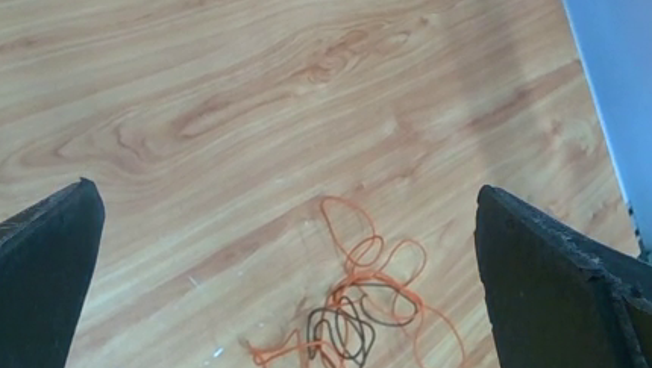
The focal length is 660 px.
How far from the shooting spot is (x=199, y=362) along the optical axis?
0.440 metres

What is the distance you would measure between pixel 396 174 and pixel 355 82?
3.48 inches

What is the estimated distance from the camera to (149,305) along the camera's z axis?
0.419 metres

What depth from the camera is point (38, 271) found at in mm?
111

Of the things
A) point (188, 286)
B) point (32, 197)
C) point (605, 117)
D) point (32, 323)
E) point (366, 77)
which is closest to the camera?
point (32, 323)

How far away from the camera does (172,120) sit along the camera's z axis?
435 mm

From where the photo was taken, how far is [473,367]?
2.042 ft

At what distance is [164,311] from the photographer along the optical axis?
16.73 inches

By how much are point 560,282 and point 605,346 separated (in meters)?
0.015

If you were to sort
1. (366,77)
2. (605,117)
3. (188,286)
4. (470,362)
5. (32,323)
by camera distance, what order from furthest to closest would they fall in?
(605,117)
(470,362)
(366,77)
(188,286)
(32,323)

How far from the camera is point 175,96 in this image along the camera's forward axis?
438 mm

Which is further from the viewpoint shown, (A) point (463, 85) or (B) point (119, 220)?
(A) point (463, 85)

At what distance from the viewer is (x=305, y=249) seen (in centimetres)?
50.4

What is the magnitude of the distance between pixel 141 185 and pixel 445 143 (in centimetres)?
30.9

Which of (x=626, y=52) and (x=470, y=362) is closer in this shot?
(x=470, y=362)

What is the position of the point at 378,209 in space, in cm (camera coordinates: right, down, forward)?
(4.3, 2.0, 55.6)

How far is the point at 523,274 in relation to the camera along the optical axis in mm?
122

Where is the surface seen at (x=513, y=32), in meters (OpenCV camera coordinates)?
(0.203, -0.166, 0.712)

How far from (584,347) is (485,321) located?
0.562 metres

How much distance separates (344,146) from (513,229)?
0.413 metres

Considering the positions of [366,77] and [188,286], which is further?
[366,77]

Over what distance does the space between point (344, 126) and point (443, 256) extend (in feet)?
0.522

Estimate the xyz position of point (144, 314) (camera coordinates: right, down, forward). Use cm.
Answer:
(-11.5, 8.1, 41.6)
